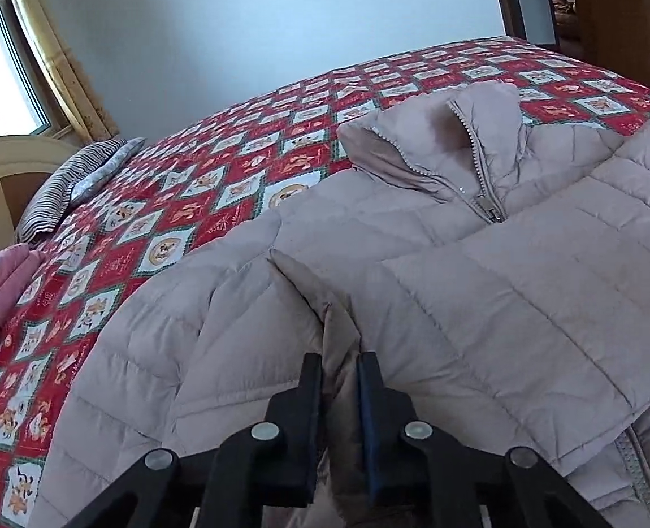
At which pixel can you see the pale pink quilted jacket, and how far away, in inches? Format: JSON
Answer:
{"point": [528, 291], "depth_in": 5.6}
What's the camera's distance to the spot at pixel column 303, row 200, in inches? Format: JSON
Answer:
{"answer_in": 12.9}
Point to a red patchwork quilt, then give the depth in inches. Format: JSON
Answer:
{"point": [217, 178], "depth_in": 23.1}
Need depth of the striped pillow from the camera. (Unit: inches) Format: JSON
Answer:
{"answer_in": 40.5}
